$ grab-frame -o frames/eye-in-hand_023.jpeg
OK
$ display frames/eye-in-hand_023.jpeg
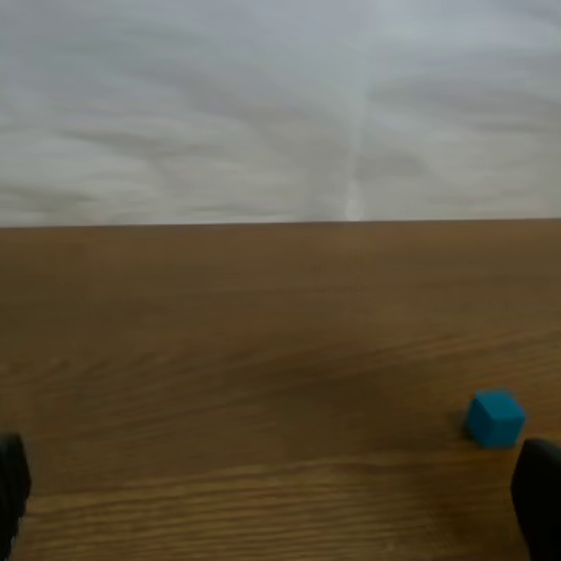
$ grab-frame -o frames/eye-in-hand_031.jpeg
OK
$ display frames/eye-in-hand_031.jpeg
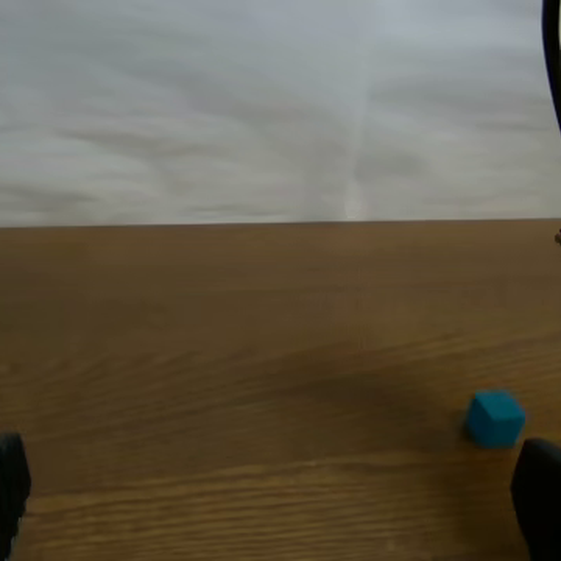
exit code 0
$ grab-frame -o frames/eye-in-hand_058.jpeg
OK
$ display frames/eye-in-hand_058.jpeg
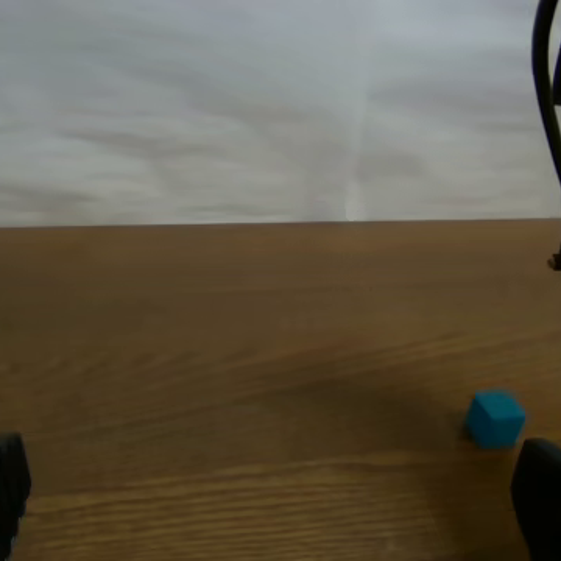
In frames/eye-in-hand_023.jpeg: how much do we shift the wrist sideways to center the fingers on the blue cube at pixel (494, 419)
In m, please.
Right: 0.139 m

